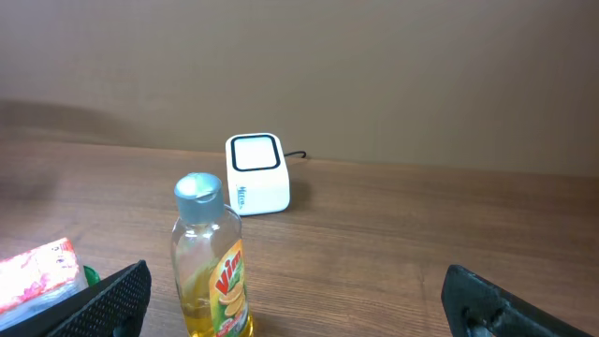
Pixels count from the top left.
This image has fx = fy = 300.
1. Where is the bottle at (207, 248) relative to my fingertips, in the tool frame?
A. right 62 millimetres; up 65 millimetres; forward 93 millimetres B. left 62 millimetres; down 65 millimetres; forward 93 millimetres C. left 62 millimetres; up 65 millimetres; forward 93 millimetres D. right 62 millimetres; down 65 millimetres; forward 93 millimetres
B
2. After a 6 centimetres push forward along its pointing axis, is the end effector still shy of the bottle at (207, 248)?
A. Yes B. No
A
